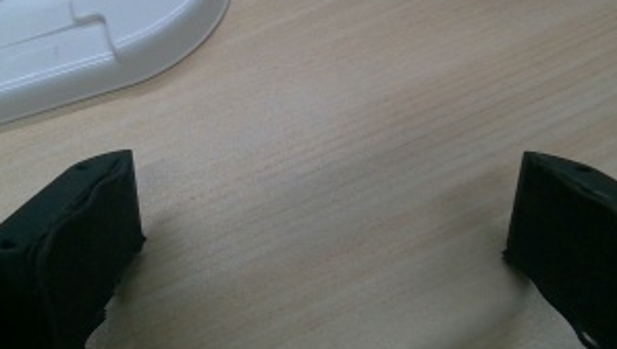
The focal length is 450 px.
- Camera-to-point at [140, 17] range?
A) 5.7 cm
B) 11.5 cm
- B
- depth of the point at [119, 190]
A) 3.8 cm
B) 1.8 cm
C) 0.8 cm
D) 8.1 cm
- D
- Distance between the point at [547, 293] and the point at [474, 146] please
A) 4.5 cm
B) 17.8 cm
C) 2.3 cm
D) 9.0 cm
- A
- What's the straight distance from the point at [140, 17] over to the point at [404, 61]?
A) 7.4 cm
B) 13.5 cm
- A
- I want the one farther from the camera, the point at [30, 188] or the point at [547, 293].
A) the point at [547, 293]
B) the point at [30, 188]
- B
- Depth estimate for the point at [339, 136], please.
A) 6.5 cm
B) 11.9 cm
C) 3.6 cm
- B
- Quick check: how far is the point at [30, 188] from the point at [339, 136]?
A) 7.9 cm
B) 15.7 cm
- A
